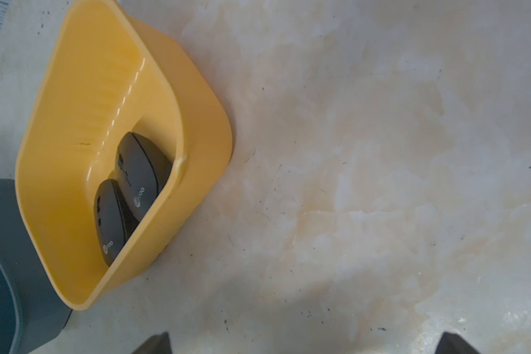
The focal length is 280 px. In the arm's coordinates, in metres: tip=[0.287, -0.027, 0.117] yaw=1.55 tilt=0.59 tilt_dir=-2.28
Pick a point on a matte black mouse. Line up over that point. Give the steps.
Matte black mouse: pixel (142, 162)
Where the gripper would land: (379, 242)
Gap right in the picture ≈ -0.202 m
Gap up in the picture ≈ 0.047 m
Picture right, in the arm's axes = (cos(yaw), sin(yaw)) = (cos(1.55), sin(1.55)) = (0.021, 1.000)
Picture up, in the arm's axes = (-sin(yaw), cos(yaw)) = (-1.000, 0.021)
Move = gap right * picture right + gap up * picture up = -0.202 * (0.021, 1.000) + 0.047 * (-1.000, 0.021) = (-0.051, -0.201) m
Goal = tip + move = (0.287, -0.027) + (-0.051, -0.201) = (0.236, -0.228) m
Distance to move = sqrt((-0.051)^2 + (-0.201)^2) = 0.207 m
Lined up before the move (within 0.02 m)? 0.207 >= 0.02, so no
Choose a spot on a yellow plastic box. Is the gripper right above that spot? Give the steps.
Yellow plastic box: pixel (122, 79)
Where the gripper would land: (379, 242)
Gap right in the picture ≈ -0.248 m
Gap up in the picture ≈ 0.120 m
Picture right, in the arm's axes = (cos(yaw), sin(yaw)) = (cos(1.55), sin(1.55)) = (0.021, 1.000)
Picture up, in the arm's axes = (-sin(yaw), cos(yaw)) = (-1.000, 0.021)
Move = gap right * picture right + gap up * picture up = -0.248 * (0.021, 1.000) + 0.120 * (-1.000, 0.021) = (-0.125, -0.245) m
Goal = tip + move = (0.287, -0.027) + (-0.125, -0.245) = (0.162, -0.272) m
Distance to move = sqrt((-0.125)^2 + (-0.245)^2) = 0.275 m
Lined up (within 0.02 m)? 0.275 >= 0.02, so no
